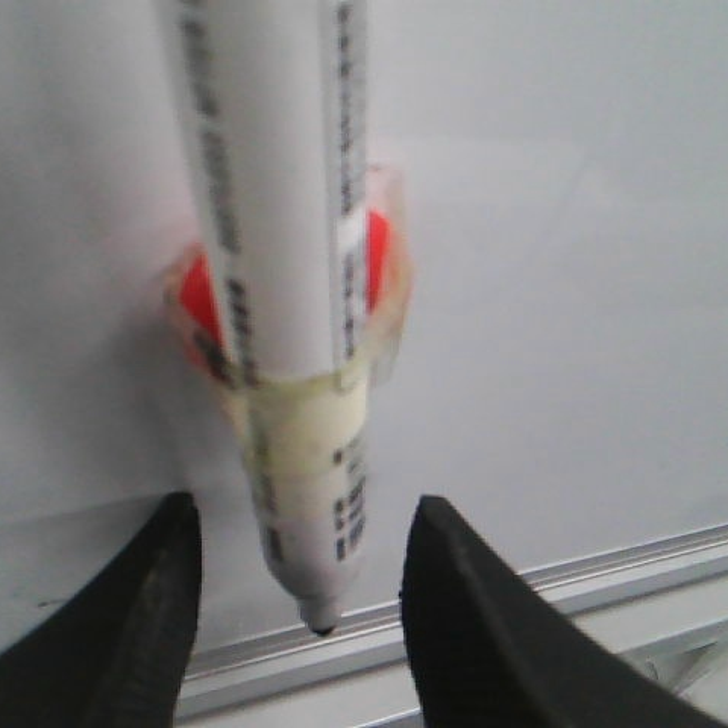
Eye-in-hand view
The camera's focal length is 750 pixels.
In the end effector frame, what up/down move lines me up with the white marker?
In the wrist view, the vertical jog that puts the tool tip in line with the white marker is 7.0 centimeters up.

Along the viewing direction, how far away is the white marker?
The camera is separated from the white marker by 5.2 centimeters.

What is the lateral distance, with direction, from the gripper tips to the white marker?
The TCP must translate sideways to align with the white marker, by 0.3 centimeters left.

